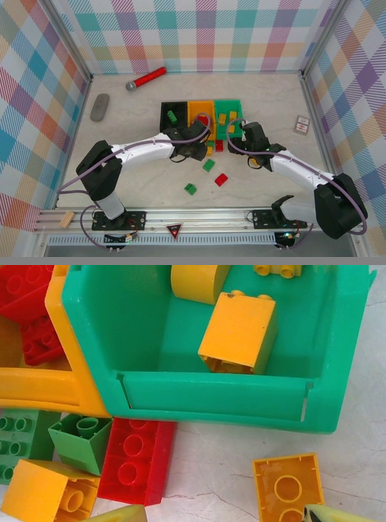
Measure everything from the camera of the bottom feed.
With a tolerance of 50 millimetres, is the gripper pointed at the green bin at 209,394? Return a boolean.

True

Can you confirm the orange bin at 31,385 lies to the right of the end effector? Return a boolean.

False

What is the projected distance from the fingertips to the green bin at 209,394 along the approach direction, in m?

Still 0.059 metres.

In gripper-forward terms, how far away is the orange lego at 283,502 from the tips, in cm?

Estimated 3.5 centimetres.

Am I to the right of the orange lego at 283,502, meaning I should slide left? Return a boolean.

False

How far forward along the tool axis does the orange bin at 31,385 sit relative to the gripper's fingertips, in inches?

Roughly 3.4 inches.

